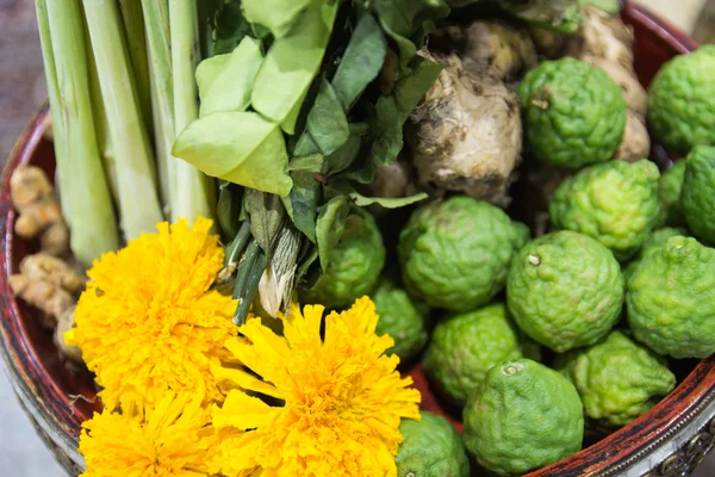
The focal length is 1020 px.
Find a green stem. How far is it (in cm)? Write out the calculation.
Location: (101, 125)
Edges: (85, 23), (120, 214)
Size in the image = sqrt((120 - 85)^2 + (214 - 23)^2) = 194 px
Physical size: about 8.4 cm
Distance from the camera = focal length * physical size / size in the image = 1020 * 8.4 / 194 = 44.2 cm
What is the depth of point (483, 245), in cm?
40.8
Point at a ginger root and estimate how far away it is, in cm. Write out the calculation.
Location: (620, 68)
Edges: (589, 5), (646, 156)
Size in the image = sqrt((646 - 589)^2 + (156 - 5)^2) = 161 px
Physical size: about 7.5 cm
Distance from the camera = focal length * physical size / size in the image = 1020 * 7.5 / 161 = 47.5 cm
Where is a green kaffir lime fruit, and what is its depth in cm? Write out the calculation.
Location: (458, 252)
Edges: (404, 279), (522, 224)
Size in the image = sqrt((522 - 404)^2 + (279 - 224)^2) = 130 px
Physical size: about 5.3 cm
Distance from the camera = focal length * physical size / size in the image = 1020 * 5.3 / 130 = 41.6 cm
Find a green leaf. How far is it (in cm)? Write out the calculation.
Location: (396, 117)
Edges: (360, 181), (427, 60)
Size in the image = sqrt((427 - 360)^2 + (181 - 60)^2) = 138 px
Physical size: about 5.1 cm
Distance from the camera = focal length * physical size / size in the image = 1020 * 5.1 / 138 = 37.7 cm
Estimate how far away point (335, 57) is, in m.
0.367
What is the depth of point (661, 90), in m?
0.448
